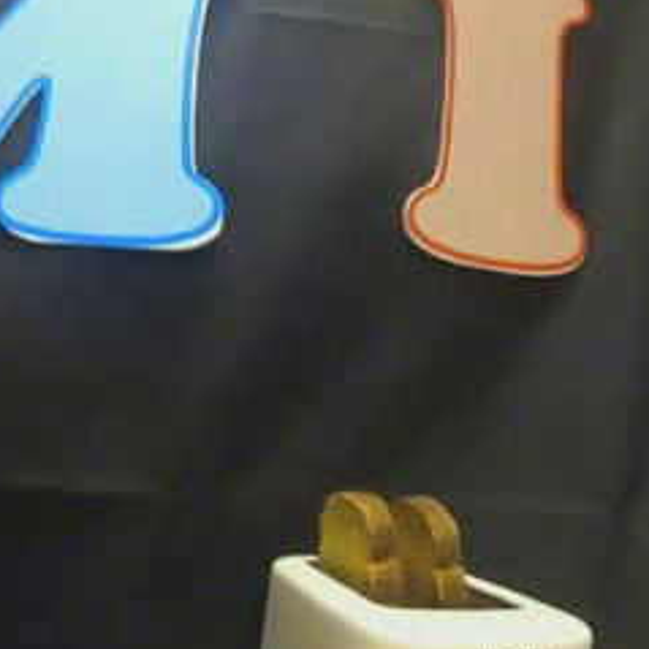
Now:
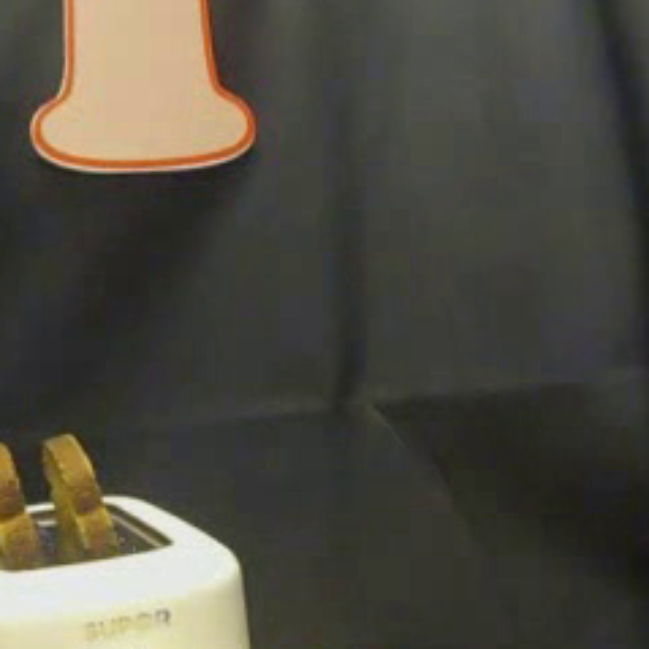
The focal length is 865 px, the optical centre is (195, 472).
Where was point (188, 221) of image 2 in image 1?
[519, 320]
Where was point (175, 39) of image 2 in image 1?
[533, 150]
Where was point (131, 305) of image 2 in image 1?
[466, 388]
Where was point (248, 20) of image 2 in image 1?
[591, 143]
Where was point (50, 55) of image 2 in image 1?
[426, 144]
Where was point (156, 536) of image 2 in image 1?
[497, 599]
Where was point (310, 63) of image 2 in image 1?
[637, 192]
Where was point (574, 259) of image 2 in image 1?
out of view
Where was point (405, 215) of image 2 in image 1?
out of view
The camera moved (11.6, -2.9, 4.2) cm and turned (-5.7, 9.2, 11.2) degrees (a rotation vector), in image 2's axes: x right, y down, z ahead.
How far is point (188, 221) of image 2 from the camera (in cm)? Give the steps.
Same point in image 1: (519, 320)
Lens distortion: too large to triangulate
Depth by eye ~ 56.3 cm
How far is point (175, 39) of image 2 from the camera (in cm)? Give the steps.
Same point in image 1: (533, 150)
Lens distortion: too large to triangulate
Depth by eye ~ 54.2 cm
